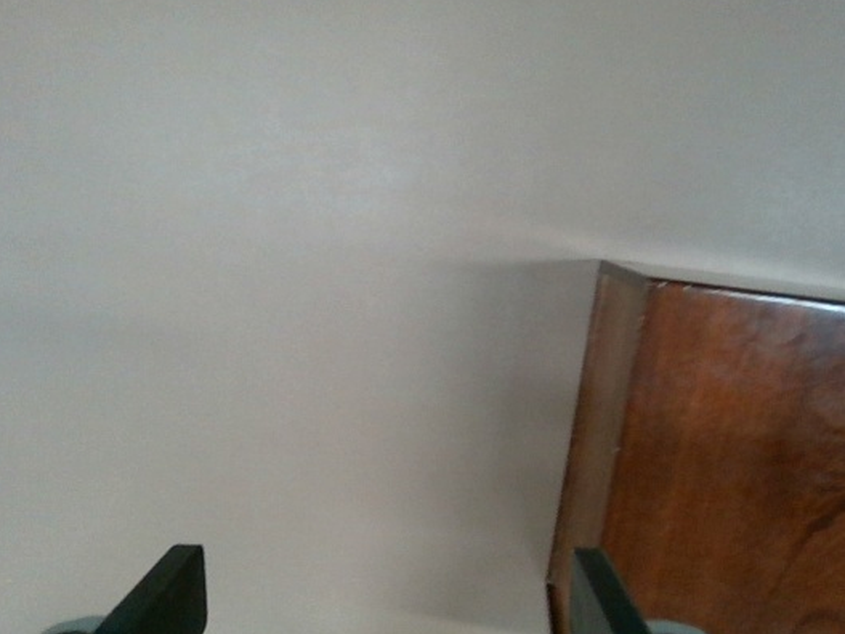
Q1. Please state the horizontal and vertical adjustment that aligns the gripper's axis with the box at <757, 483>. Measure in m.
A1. right by 0.224m; down by 0.048m

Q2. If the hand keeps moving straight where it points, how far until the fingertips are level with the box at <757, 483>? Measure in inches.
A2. 9.1in

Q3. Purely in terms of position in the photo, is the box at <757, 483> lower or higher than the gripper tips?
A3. higher

